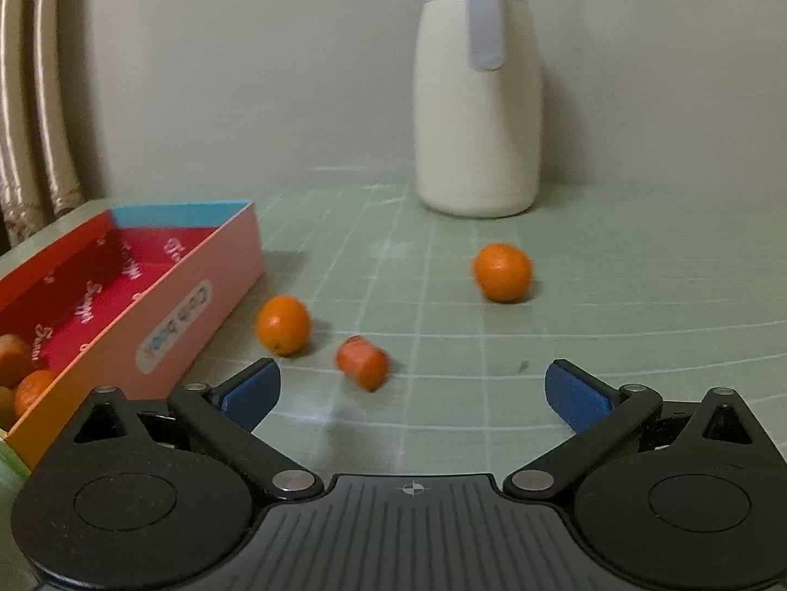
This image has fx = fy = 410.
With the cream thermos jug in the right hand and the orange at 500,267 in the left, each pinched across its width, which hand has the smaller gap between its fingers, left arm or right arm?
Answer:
left arm
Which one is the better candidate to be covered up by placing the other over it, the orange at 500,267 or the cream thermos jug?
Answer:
the orange
